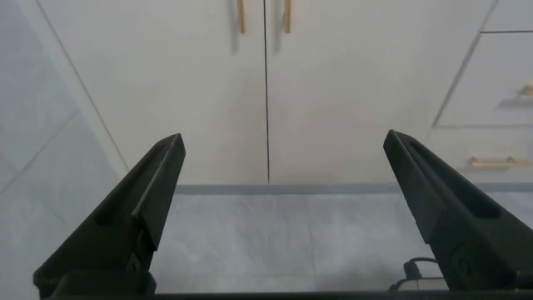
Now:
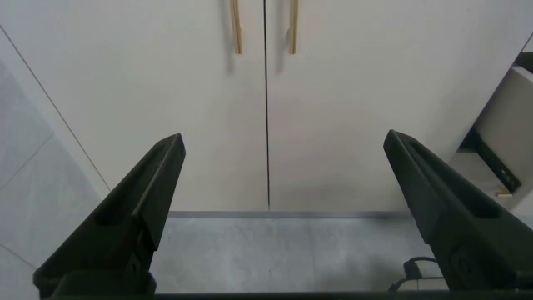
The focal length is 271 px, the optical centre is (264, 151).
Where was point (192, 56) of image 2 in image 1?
[203, 36]
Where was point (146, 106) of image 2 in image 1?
[162, 82]
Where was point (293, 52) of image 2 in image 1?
[288, 32]
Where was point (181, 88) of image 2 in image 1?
[193, 65]
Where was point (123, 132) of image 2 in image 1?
[140, 107]
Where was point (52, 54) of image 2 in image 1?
[84, 35]
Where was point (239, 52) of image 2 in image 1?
[243, 32]
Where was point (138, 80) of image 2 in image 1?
[156, 58]
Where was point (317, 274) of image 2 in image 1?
[313, 241]
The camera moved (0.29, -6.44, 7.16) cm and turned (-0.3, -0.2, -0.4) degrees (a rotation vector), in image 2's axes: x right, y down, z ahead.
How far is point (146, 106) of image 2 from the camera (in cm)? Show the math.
Same point in image 1: (162, 82)
Lens distortion: small
With the camera's turn undone = (162, 82) rotated by (0.3, 0.2, 0.4) degrees = (163, 80)
Parallax in y = 80 − 106 = -26 px
Pixels from centre = 80 − 151 = -71 px
Depth = (focal length × move down − pixels from centre × move ahead) ÷ parallax = (271 × (-6.44) − (-71) × 7.16) ÷ (-26) = (-1745.24 − (-508.36)) ÷ (-26) = -1236.88 ÷ (-26) = 47.6 cm
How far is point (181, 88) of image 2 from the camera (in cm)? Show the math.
Same point in image 1: (193, 65)
Lens distortion: small
With the camera's turn undone = (193, 65) rotated by (0.3, 0.2, 0.4) degrees = (194, 63)
Parallax in y = 63 − 88 = -25 px
Pixels from centre = 63 − 151 = -88 px
Depth = (focal length × move down − pixels from centre × move ahead) ÷ parallax = (271 × (-6.44) − (-88) × 7.16) ÷ (-25) = (-1745.24 − (-630.08)) ÷ (-25) = -1115.16 ÷ (-25) = 44.6 cm
